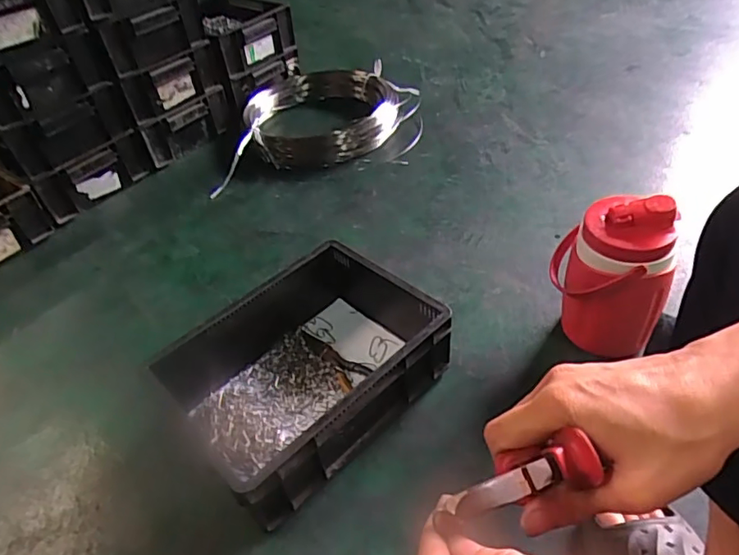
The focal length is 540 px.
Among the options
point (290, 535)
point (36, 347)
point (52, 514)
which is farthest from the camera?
point (36, 347)

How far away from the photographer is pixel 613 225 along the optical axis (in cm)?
64.6

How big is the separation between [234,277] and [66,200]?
464mm

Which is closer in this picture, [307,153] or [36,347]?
[36,347]

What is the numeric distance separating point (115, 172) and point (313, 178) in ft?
1.470

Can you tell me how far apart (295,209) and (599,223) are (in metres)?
0.624

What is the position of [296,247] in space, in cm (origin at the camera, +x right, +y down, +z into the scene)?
(-13.6, -5.6, 100.2)

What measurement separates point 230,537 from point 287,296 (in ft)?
1.193

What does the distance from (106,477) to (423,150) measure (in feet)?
2.909

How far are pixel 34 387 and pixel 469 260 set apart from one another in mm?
731

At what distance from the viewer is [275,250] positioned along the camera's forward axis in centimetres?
101.4

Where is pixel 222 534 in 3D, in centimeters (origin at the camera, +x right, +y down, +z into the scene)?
(-17.0, 29.7, 62.2)

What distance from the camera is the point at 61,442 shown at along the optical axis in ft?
2.450

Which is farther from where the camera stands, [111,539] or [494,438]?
[111,539]

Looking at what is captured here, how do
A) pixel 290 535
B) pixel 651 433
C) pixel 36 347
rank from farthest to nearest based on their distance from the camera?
pixel 36 347, pixel 290 535, pixel 651 433

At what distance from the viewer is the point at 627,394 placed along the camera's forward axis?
0.246 m

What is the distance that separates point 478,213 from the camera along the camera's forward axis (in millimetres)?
1028

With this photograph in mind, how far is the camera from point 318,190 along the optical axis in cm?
113.4

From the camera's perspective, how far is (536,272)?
907 millimetres

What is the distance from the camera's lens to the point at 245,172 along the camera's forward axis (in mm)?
1201

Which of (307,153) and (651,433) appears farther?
(307,153)

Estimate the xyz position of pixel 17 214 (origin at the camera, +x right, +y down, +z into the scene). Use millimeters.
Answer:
(-689, -123, 1051)

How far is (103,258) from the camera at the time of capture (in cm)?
105.7
